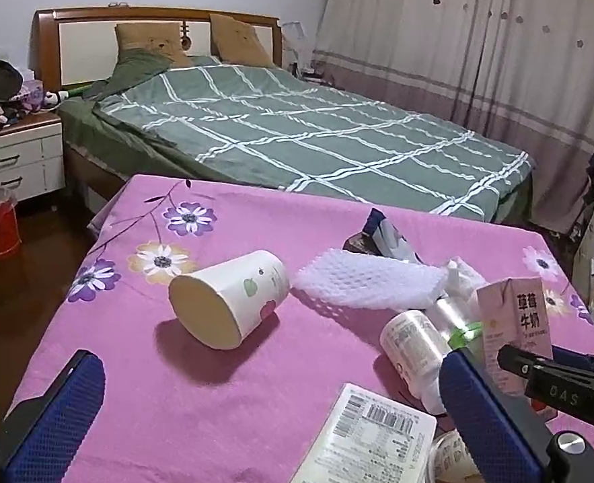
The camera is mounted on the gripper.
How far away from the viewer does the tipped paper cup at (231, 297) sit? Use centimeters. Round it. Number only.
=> 32
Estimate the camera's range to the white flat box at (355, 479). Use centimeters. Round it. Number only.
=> 22
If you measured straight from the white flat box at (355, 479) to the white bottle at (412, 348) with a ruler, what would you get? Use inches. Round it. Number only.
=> 5
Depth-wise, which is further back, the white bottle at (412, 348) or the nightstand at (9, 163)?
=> nightstand
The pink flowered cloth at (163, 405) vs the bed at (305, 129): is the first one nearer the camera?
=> yes
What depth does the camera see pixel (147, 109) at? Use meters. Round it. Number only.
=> 1.67
